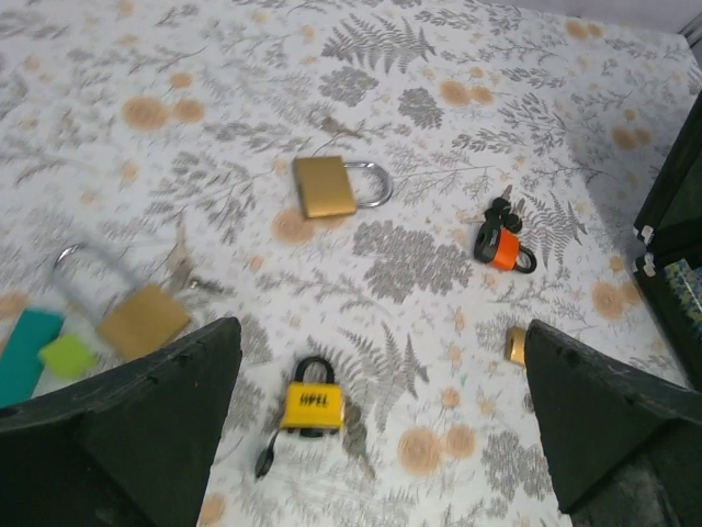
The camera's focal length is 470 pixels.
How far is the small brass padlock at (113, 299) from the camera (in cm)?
36.4
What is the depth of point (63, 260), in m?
0.384
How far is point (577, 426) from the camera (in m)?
0.107
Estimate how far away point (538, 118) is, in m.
0.628
